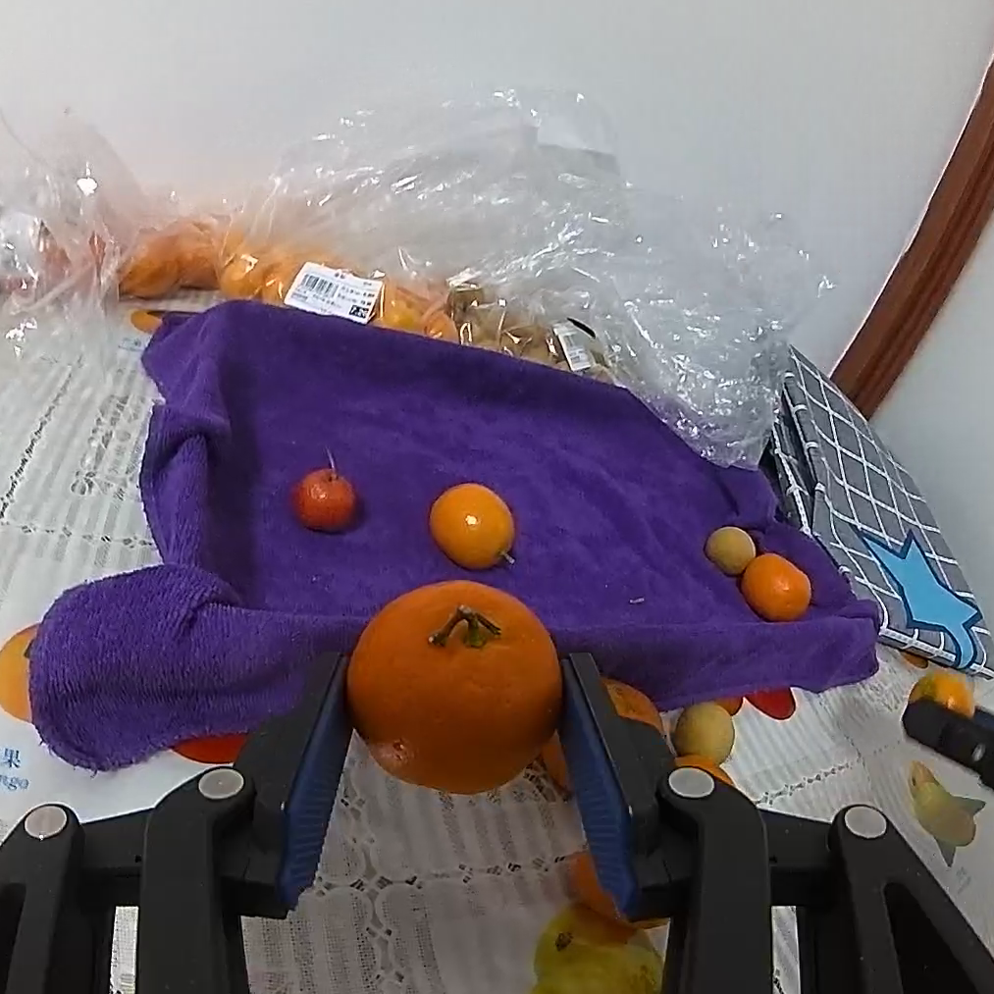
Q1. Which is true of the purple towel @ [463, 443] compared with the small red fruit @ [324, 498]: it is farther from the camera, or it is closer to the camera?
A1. farther

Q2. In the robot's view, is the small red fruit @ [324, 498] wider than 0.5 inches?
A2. yes

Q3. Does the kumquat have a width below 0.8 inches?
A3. no

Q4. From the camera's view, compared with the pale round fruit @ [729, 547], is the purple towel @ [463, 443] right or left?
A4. left

